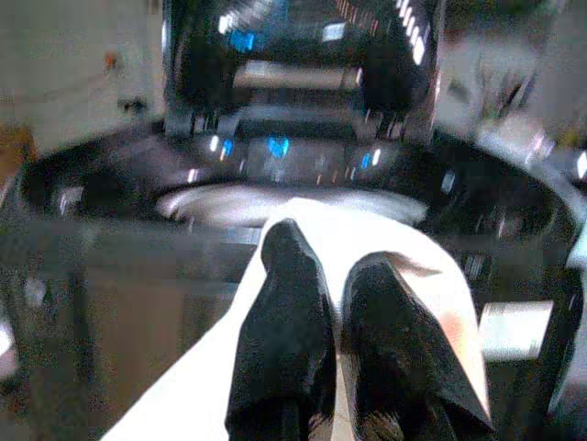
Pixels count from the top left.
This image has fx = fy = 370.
Prompt: hey which is further back, the spot at pixel (53, 354) or the white cloth near (404, 249)
Reply in plain English.
Response: The spot at pixel (53, 354) is deeper.

Prompt: depth of the spot at pixel (193, 115)
Report lengths in centimeters. Reply in plain English.
Response: It's about 66.6 centimetres away.

Prompt: Next, the distance between the white cloth near (404, 249) and the spot at pixel (431, 203). Report lengths in centimeters. Reply in plain English.
Response: Around 50.9 centimetres.

Prompt: is the spot at pixel (466, 168) nearer to camera compared to the spot at pixel (173, 40)
Answer yes or no.
Response: yes

Prompt: Give me the depth of the spot at pixel (162, 199). Report lengths in centimeters. Reply in plain English.
Response: The depth is 62.5 centimetres.

Prompt: Need depth of the spot at pixel (431, 203) from the camera. Report lengths in centimeters. Reply in plain English.
Response: Maybe 56.3 centimetres.

Prompt: Give me the depth of the spot at pixel (170, 52). Report lengths in centimeters. Reply in plain English.
Response: That's 64.6 centimetres.

